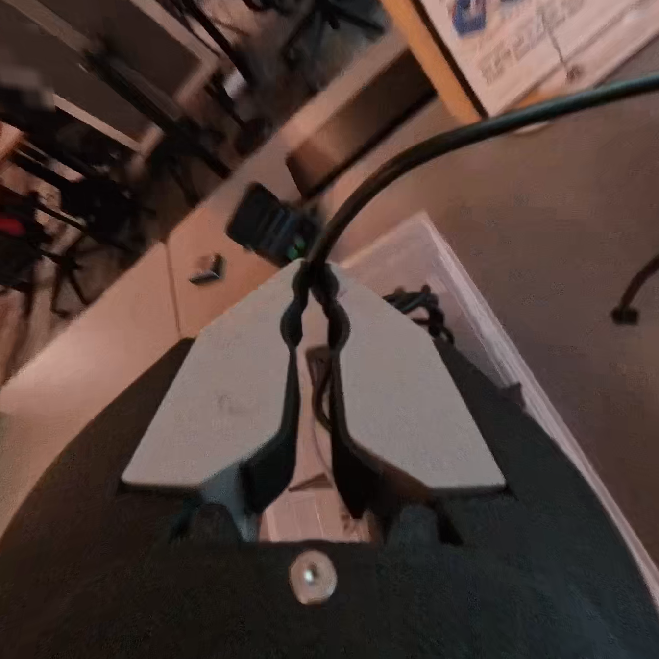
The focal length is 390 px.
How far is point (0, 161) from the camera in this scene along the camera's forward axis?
1.926 m

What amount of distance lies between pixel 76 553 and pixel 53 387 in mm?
880

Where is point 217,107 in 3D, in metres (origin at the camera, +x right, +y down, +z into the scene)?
(-0.705, -1.390, 2.342)

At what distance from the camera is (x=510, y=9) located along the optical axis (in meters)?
0.275

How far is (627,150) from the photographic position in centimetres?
34.0

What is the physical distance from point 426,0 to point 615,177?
217 millimetres

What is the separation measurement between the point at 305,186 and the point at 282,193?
4.2cm

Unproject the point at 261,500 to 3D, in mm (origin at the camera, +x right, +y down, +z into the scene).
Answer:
(-13, 32, 77)

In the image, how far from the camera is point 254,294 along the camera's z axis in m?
0.109

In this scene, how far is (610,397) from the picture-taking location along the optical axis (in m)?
0.302

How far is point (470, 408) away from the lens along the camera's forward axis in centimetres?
8.0

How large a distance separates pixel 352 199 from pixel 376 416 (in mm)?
71

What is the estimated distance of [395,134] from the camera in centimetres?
48.4

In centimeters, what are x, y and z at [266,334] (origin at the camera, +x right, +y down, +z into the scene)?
(-1.6, 0.1, 9.6)

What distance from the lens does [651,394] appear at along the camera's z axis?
11.43 inches

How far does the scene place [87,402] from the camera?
0.685 m

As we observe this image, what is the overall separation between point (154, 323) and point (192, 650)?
26.15 inches
